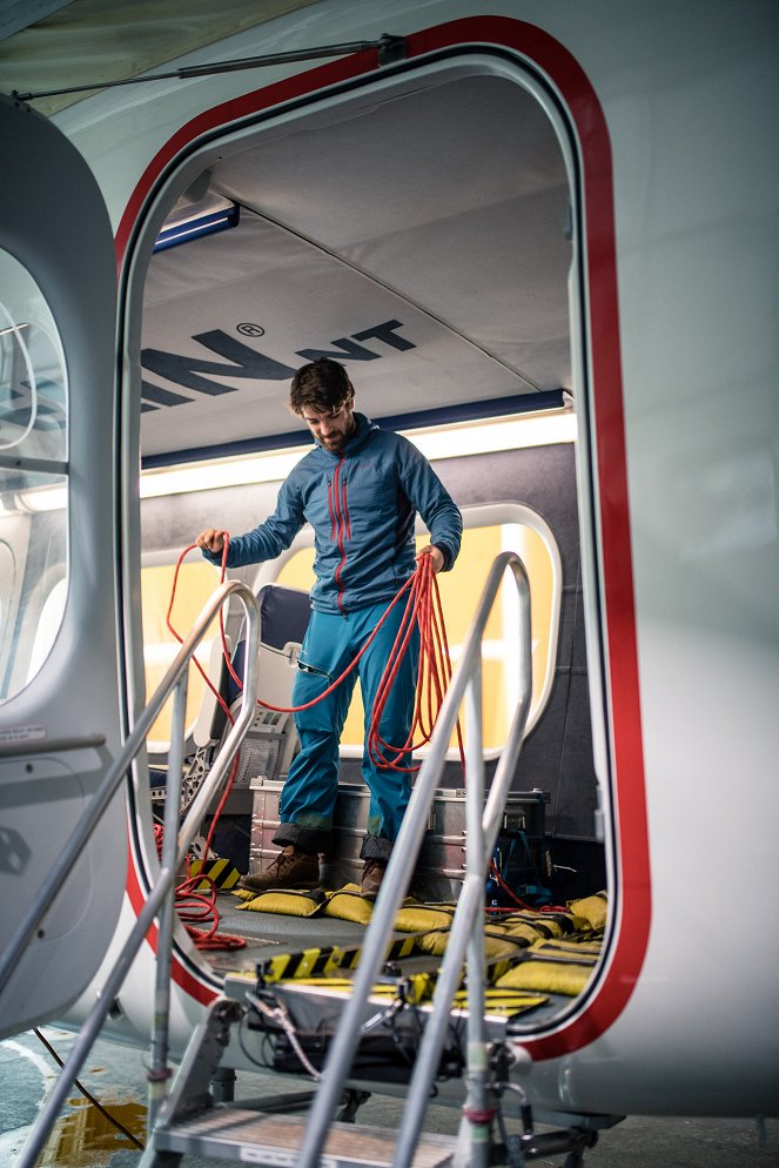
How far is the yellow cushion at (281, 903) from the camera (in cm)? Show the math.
Opposite edges: (236, 905), (325, 902)
Actual size ≈ 31.7 cm
Size in pixels = √((325 − 236)² + (905 − 902)²) = 89 px
Focal length ≈ 1090 px
Distance from the camera = focal length × actual size ÷ size in pixels = 1090 × 31.7 ÷ 89 = 388.2 cm
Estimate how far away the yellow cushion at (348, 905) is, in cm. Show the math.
Opposite edges: (326, 897), (373, 908)
Actual size ≈ 16.3 cm
Size in pixels = √((373 − 326)² + (908 − 897)²) = 48 px
Distance from the camera = focal length × actual size ÷ size in pixels = 1090 × 16.3 ÷ 48 = 370.1 cm
